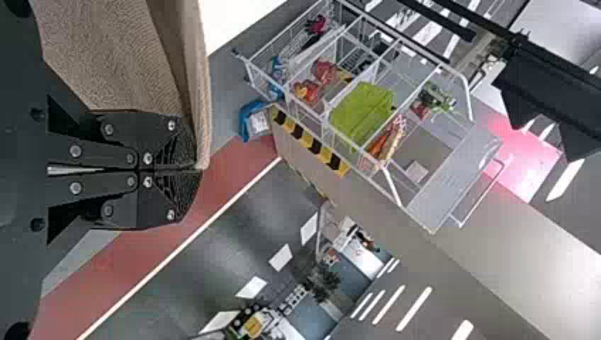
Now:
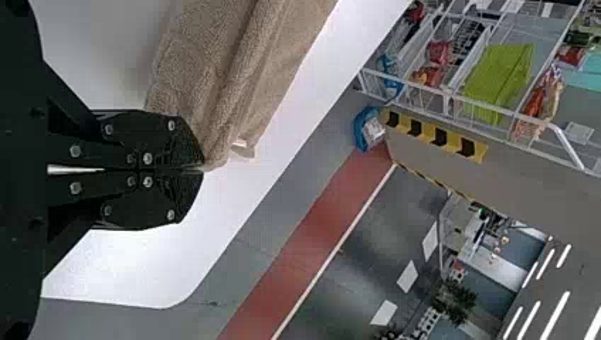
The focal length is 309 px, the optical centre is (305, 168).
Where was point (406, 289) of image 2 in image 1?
[277, 268]
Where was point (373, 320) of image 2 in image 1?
[240, 293]
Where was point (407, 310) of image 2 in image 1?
[278, 285]
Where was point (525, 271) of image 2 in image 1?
[383, 264]
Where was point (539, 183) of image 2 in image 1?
[380, 206]
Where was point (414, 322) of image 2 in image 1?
[283, 296]
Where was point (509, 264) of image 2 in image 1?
[373, 257]
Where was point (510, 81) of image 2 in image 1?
[368, 119]
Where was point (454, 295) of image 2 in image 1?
[322, 277]
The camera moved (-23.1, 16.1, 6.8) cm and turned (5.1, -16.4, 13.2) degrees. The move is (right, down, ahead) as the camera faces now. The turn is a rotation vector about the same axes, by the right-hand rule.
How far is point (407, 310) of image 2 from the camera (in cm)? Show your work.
Same point in image 1: (278, 285)
Lens distortion: small
Without the rotation = (278, 285) rotated by (-5.1, 16.4, -13.2) degrees = (400, 314)
Parallax in x = 400 - 407 = -7 px, too small to triangulate
Estimated depth ≈ 894.6 cm
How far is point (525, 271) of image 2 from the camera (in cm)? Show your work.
Same point in image 1: (383, 264)
Lens distortion: small
Without the rotation = (383, 264) rotated by (-5.1, 16.4, -13.2) degrees = (520, 275)
Parallax in x = 520 - 525 = -5 px, too small to triangulate
Estimated depth ≈ 1062.7 cm
